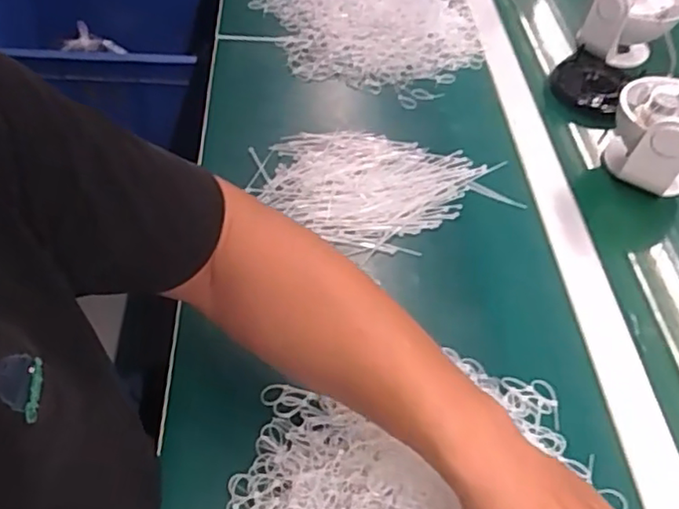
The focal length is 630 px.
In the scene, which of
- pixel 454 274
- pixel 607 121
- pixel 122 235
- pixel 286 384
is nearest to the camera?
pixel 122 235

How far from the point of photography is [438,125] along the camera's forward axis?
707 millimetres

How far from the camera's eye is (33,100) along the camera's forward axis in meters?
0.28

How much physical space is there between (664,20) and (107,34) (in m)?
1.01

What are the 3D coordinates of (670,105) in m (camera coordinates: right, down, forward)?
(0.320, -0.145, 0.629)

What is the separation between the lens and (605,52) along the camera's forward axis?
0.84 m

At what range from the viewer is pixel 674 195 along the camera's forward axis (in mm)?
686

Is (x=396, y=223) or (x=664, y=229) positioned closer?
(x=396, y=223)

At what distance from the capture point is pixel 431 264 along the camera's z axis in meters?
0.59

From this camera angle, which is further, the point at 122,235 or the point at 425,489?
the point at 425,489

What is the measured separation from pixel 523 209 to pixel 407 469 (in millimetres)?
322

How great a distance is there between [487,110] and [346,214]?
9.86 inches

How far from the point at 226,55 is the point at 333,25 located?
143mm

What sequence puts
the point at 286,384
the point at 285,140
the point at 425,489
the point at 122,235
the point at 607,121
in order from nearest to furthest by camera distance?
the point at 122,235 → the point at 425,489 → the point at 286,384 → the point at 285,140 → the point at 607,121

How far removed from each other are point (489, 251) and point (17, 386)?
44.4 cm

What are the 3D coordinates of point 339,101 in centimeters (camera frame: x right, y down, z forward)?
(-0.1, -17.7, 72.2)

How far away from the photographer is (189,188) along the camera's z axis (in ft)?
1.20

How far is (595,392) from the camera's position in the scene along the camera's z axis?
506mm

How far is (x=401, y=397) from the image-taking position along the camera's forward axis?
1.173 feet

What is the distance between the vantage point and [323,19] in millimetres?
802

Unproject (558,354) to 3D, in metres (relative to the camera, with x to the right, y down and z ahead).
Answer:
(0.178, 0.082, 0.528)

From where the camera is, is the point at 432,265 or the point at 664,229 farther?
the point at 664,229

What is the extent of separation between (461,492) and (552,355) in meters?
0.21
